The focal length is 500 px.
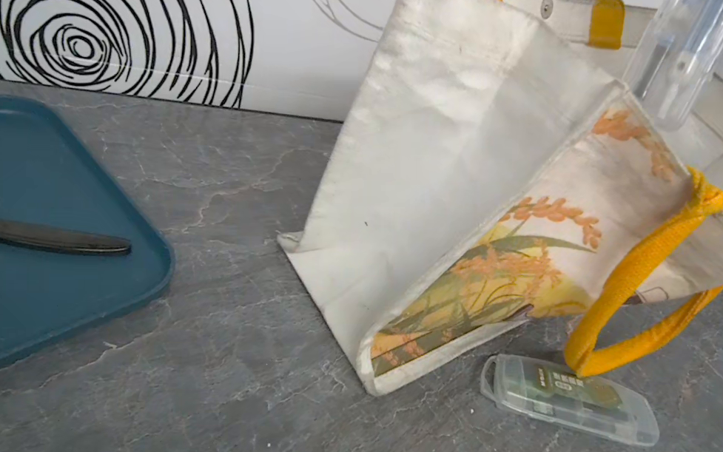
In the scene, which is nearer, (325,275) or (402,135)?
(402,135)

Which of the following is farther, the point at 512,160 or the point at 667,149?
the point at 512,160

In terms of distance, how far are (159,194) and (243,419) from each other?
0.630ft

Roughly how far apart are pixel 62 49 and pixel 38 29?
0.02 meters

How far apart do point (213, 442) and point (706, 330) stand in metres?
0.49

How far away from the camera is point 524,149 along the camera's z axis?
0.26 m

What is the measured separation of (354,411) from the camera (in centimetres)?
31.5

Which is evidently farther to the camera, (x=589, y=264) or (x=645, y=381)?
(x=645, y=381)

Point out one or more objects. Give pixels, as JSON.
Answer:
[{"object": "small clear case", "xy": [569, 400]}]

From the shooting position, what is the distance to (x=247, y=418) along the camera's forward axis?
295 millimetres

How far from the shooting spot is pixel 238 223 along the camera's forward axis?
1.342ft

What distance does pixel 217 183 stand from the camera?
0.43 meters

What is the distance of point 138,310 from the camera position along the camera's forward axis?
0.33 meters

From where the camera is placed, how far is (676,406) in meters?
0.39

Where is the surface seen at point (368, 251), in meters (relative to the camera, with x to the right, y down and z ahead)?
(0.007, 0.018, 0.372)

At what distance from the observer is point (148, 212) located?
15.44 inches

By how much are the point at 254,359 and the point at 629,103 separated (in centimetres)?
25.7

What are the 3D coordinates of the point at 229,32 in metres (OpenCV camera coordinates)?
(-0.129, -0.183, 0.526)
